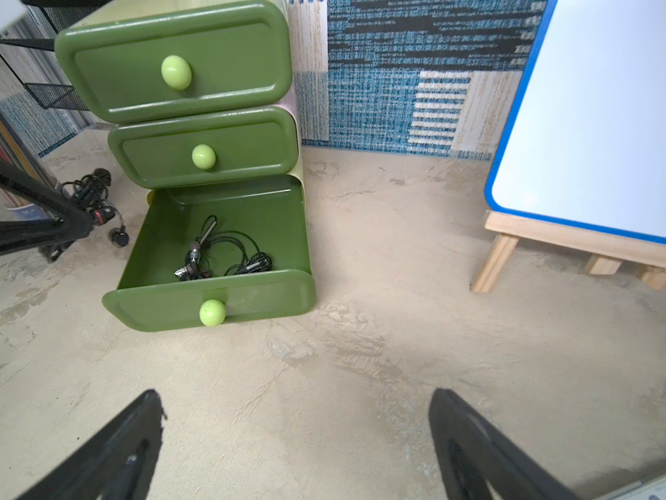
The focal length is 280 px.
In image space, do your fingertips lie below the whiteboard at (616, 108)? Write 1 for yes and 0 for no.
1.
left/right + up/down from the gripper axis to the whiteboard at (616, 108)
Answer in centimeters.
To line the gripper up with the whiteboard at (616, 108) in its own frame, it should move 22.4 cm to the right and 8.1 cm up.
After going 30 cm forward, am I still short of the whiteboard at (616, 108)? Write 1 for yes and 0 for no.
0
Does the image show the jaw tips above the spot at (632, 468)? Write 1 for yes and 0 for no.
1.
